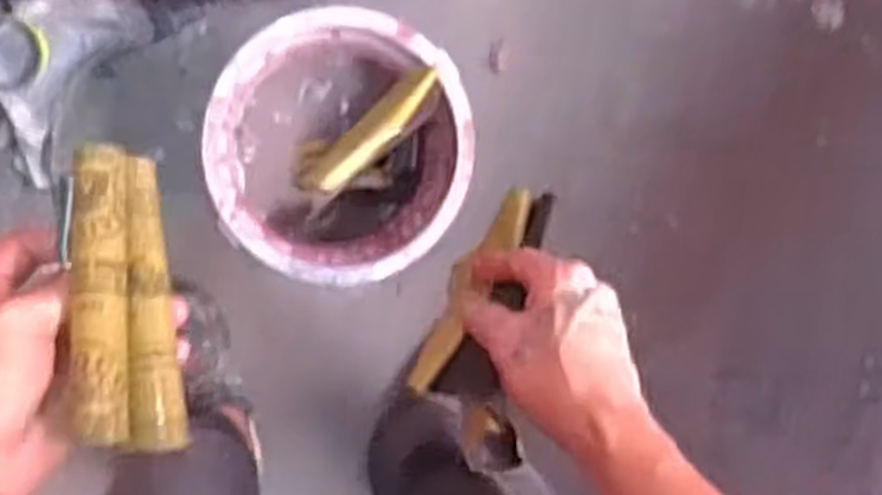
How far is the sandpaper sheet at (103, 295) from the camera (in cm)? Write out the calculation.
Endpoints: (95, 144), (99, 445)
Actual size ≈ 13.9 cm
Size in pixels = √((99 − 95)² + (445 − 144)²) = 301 px
Focal length ≈ 1050 px
Depth = focal length × actual size / size in pixels = 1050 × 13.9 / 301 = 48.5 cm
